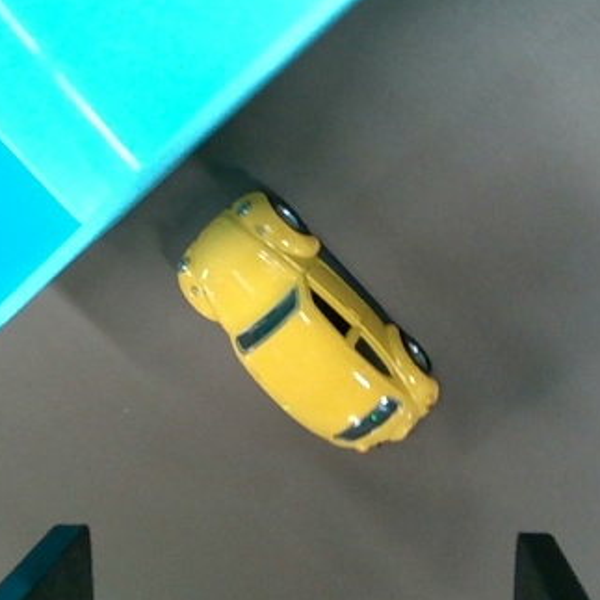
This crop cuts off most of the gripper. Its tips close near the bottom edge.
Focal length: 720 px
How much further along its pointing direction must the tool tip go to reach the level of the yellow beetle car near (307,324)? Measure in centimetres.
8.4
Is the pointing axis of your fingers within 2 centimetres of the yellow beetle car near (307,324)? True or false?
false
